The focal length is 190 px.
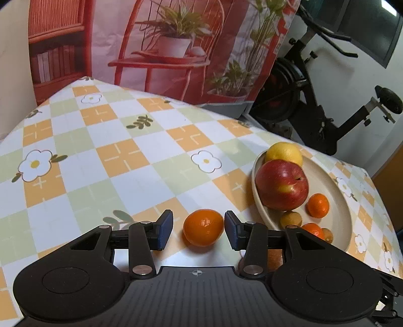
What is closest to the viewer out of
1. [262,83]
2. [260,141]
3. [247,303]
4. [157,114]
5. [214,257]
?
[247,303]

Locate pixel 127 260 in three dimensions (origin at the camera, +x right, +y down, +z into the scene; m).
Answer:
(-0.060, 0.077, 0.140)

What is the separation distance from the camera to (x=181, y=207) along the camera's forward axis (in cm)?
19.9

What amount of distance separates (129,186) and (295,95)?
3.922 feet

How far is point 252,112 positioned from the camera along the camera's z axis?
133.2 cm

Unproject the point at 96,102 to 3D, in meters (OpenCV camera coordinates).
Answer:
(-0.183, -0.124, 0.289)

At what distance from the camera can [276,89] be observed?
1102mm

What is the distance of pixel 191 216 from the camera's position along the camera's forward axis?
164mm

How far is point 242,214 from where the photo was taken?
0.213m

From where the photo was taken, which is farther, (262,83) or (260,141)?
(262,83)

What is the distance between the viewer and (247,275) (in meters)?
0.059

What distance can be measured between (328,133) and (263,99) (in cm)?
51.3

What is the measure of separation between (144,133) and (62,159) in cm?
12.5

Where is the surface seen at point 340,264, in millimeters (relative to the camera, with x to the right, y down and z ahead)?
(57, 37, 52)

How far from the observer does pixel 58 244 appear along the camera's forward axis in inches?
5.16

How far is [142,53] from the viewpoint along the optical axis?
558mm

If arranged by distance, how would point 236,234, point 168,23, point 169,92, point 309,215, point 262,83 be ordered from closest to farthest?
point 236,234 → point 309,215 → point 168,23 → point 169,92 → point 262,83

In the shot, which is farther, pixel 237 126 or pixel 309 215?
pixel 237 126

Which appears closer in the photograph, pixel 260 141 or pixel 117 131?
pixel 117 131

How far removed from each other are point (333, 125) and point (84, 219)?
122.3 centimetres

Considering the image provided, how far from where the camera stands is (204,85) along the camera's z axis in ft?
2.800

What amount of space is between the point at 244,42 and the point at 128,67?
23.10 inches

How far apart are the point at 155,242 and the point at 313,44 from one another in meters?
1.594
